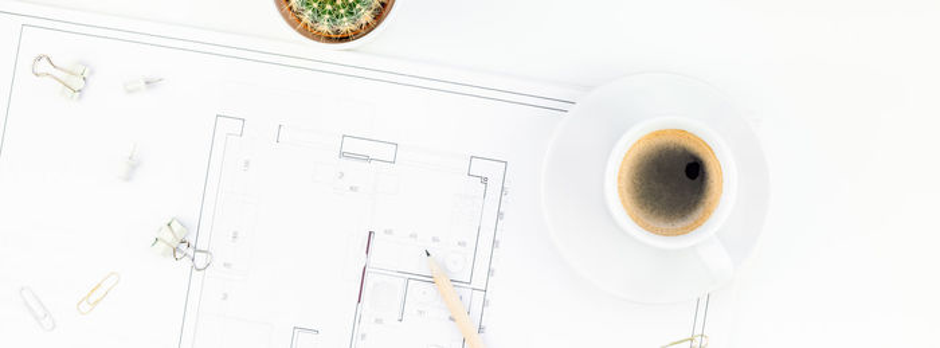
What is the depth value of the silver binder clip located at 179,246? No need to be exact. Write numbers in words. fifty-four centimetres
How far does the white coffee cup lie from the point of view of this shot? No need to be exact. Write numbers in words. fifty-one centimetres
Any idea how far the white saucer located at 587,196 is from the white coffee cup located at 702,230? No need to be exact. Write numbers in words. seven centimetres
